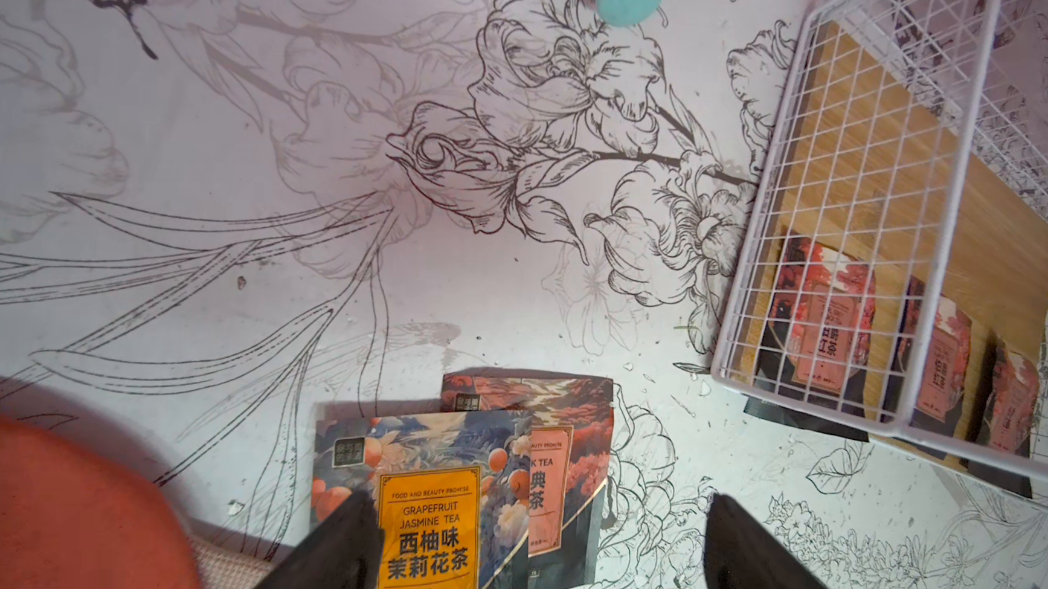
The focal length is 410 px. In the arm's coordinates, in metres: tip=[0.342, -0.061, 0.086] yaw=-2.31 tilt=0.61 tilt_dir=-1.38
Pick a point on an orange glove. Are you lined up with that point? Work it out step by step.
Orange glove: pixel (77, 527)
Spot straight below the gripper: (477, 425)
Gap right in the image ~ -0.115 m
Gap up in the image ~ -0.013 m
Image right, in the arm's axes = (cos(yaw), sin(yaw)) = (cos(-2.31), sin(-2.31)) = (-0.674, -0.739)
Image up, in the arm's axes = (-sin(yaw), cos(yaw)) = (0.739, -0.674)
Move = gap right * image right + gap up * image up = -0.115 * (-0.674, -0.739) + (-0.013) * (0.739, -0.674) = (0.068, 0.094) m
Target = tip + move = (0.342, -0.061) + (0.068, 0.094) = (0.410, 0.033) m
Distance to move = sqrt(0.068**2 + 0.094**2) = 0.116 m
Lined up (within 0.02 m)? 0.116 >= 0.02, so no
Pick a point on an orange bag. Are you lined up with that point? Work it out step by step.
Orange bag: pixel (428, 534)
Spot straight below the gripper: (477, 425)
Gap right in the image ~ -0.020 m
Gap up in the image ~ -0.032 m
Image right, in the arm's axes = (cos(yaw), sin(yaw)) = (cos(-2.31), sin(-2.31)) = (-0.674, -0.739)
Image up, in the arm's axes = (-sin(yaw), cos(yaw)) = (0.739, -0.674)
Move = gap right * image right + gap up * image up = -0.020 * (-0.674, -0.739) + (-0.032) * (0.739, -0.674) = (-0.010, 0.036) m
Target = tip + move = (0.342, -0.061) + (-0.010, 0.036) = (0.332, -0.025) m
Distance to move = sqrt((-0.010)**2 + 0.036**2) = 0.037 m
Lined up (within 0.02 m)? 0.037 >= 0.02, so no
